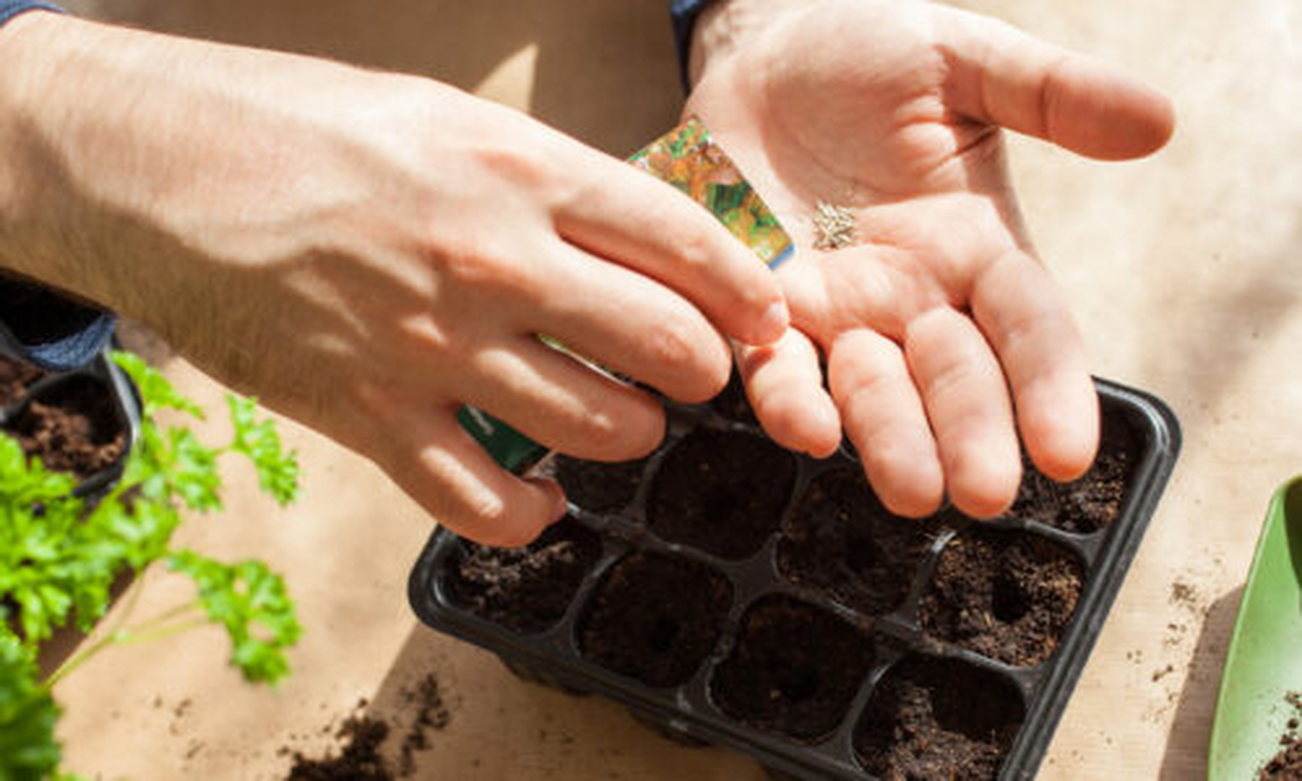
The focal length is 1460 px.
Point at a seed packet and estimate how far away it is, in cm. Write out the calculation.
Position in the image: (704, 188)
Edge pixels: (490, 454), (733, 165)
Apparent span = √((733 - 490)² + (454 - 165)²) = 378 px
Physical span ≈ 10.0 cm
Depth = focal length × physical span / apparent span = 1460 × 10.0 / 378 = 38.6 cm
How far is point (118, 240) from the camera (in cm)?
36.2
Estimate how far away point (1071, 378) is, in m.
0.354
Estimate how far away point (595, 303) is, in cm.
34.3
